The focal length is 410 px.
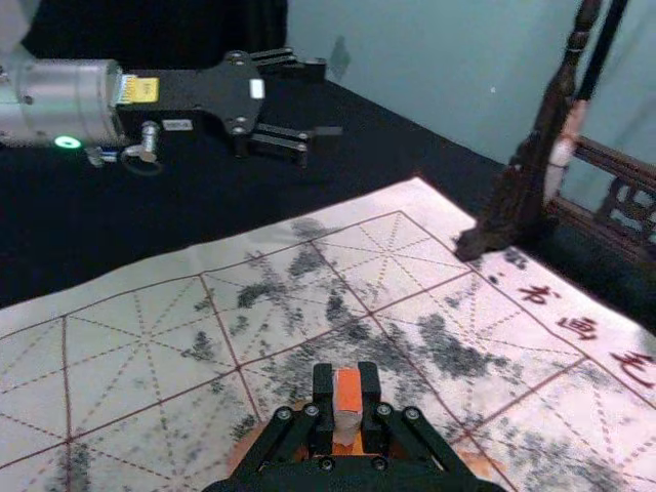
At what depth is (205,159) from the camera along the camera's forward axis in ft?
1.589

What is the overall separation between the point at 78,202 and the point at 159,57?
0.459 meters

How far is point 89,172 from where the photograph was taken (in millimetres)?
458

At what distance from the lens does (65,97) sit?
24.6 centimetres

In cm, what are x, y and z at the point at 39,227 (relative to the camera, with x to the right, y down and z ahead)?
(-26.9, -1.8, 37.6)

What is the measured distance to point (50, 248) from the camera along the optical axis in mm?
352

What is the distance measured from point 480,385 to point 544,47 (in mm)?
327

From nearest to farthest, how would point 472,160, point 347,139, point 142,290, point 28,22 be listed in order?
point 28,22, point 142,290, point 472,160, point 347,139

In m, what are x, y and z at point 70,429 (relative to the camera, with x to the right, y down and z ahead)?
(-0.144, 0.104, 0.226)

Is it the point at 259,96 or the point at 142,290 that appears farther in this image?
the point at 142,290

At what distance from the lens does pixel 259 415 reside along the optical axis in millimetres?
230

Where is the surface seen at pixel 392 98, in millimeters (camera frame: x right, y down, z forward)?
(98, -217, 594)

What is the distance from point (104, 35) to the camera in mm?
685

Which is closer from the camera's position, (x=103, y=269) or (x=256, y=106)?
(x=256, y=106)

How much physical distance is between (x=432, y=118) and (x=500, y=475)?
44.3 centimetres

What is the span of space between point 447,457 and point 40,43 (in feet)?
2.745

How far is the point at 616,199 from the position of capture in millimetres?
251

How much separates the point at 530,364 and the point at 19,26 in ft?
1.145

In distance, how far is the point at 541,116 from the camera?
10.82 inches

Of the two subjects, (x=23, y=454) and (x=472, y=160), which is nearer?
(x=23, y=454)

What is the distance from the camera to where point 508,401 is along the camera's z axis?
23.1 cm

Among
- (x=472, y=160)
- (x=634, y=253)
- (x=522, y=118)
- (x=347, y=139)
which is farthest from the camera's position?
(x=347, y=139)

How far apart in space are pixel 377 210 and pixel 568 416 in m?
0.229
